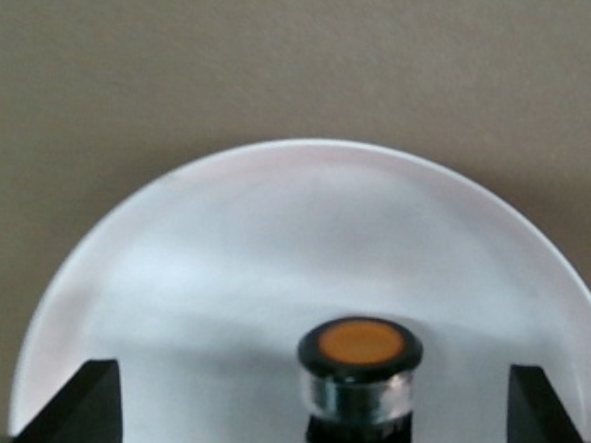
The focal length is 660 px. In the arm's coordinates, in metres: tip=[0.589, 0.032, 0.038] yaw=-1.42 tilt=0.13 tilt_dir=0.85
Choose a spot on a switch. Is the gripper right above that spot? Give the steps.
Switch: pixel (355, 411)
Going straight down, the gripper lands at: (324, 369)
Gap right in the image ≈ 0.009 m
Gap up in the image ≈ -0.009 m
Image right, in the arm's axes = (cos(yaw), sin(yaw)) = (cos(-1.42), sin(-1.42)) = (0.150, -0.989)
Image up, in the arm's axes = (-sin(yaw), cos(yaw)) = (0.989, 0.150)
Move = gap right × image right + gap up × image up = 0.009 × (0.150, -0.989) + (-0.009) × (0.989, 0.150) = (-0.008, -0.010) m
Target = tip + move = (0.589, 0.032) + (-0.008, -0.010) = (0.581, 0.022) m
Distance to move = √((-0.008)² + (-0.010)²) = 0.013 m
Lined up (within 0.02 m)? 0.013 < 0.02, so yes
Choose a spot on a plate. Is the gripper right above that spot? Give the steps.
Plate: pixel (191, 258)
Going straight down, the gripper lands at: (324, 369)
Gap right in the image ≈ -0.045 m
Gap up in the image ≈ 0.023 m
Image right, in the arm's axes = (cos(yaw), sin(yaw)) = (cos(-1.42), sin(-1.42)) = (0.150, -0.989)
Image up, in the arm's axes = (-sin(yaw), cos(yaw)) = (0.989, 0.150)
Move = gap right × image right + gap up × image up = -0.045 × (0.150, -0.989) + 0.023 × (0.989, 0.150) = (0.016, 0.048) m
Target = tip + move = (0.589, 0.032) + (0.016, 0.048) = (0.605, 0.080) m
Distance to move = √(0.016² + 0.048²) = 0.051 m
Lined up (within 0.02 m)? 0.051 ≥ 0.02, so no
